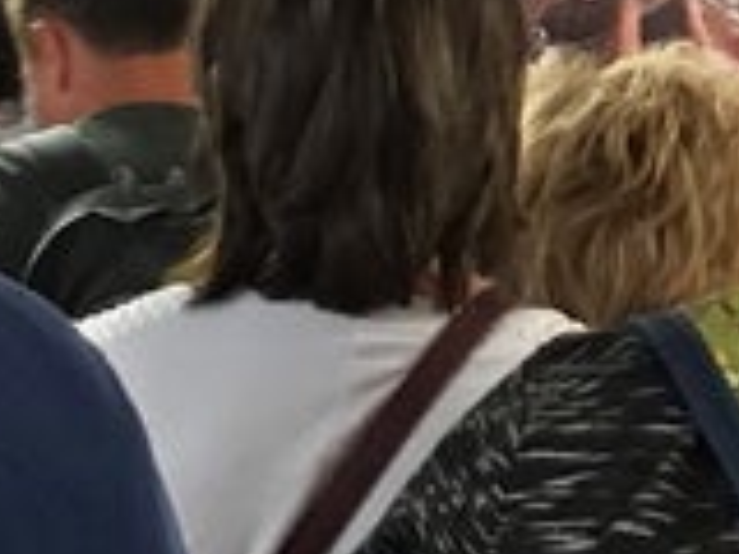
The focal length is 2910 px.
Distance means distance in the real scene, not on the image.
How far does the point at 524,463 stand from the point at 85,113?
270 cm

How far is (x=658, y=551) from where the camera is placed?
1.02 m

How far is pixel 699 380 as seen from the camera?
41.1 inches

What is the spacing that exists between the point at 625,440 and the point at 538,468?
35 millimetres

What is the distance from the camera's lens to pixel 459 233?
2.42 meters

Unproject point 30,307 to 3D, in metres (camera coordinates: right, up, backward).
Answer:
(-0.15, -0.01, -1.29)

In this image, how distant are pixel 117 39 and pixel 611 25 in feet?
24.7

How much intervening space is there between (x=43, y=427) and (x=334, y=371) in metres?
1.07

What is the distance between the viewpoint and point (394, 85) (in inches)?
94.1

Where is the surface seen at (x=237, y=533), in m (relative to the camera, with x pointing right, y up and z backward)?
(-0.10, -0.20, -2.30)

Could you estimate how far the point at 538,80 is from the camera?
3.21 meters

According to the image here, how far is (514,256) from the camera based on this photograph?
2.53 metres

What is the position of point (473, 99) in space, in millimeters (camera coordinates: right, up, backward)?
(87, 150, -2447)

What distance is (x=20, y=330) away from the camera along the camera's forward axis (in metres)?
1.27

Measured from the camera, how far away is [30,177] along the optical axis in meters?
3.57

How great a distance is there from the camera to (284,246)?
237 cm
